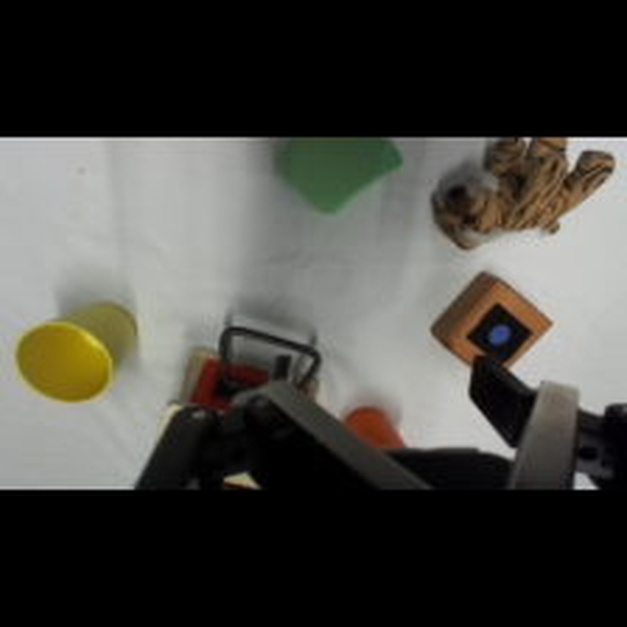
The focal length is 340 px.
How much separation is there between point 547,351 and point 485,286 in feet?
0.491

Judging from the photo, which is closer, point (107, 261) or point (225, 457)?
point (225, 457)

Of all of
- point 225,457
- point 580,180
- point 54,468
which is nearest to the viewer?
point 225,457

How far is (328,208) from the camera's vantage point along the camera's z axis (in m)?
0.334

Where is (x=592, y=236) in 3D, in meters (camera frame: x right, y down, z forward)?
(0.313, -0.092, 0.382)

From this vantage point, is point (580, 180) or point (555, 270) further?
point (555, 270)

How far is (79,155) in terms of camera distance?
0.309 meters

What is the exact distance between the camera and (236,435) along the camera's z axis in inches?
4.03

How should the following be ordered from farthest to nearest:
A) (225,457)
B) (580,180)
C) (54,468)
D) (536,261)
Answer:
(54,468) → (536,261) → (580,180) → (225,457)

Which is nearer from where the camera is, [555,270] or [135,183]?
[135,183]

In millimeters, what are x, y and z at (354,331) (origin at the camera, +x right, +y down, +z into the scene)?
(46, 16, 398)

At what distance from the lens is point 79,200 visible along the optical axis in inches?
12.67

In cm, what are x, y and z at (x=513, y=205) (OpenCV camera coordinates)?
(18.7, -10.6, 31.9)

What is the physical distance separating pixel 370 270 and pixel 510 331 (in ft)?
0.553

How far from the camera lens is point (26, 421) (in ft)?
1.301

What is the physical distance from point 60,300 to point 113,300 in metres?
0.053

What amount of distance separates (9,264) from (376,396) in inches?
16.61

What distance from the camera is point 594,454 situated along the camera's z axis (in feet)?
0.330

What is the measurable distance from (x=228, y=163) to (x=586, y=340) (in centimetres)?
47.6

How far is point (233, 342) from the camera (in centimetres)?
38.7

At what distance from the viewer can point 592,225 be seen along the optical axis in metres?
0.377

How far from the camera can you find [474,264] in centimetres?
38.1

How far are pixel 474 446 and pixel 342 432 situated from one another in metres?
0.469
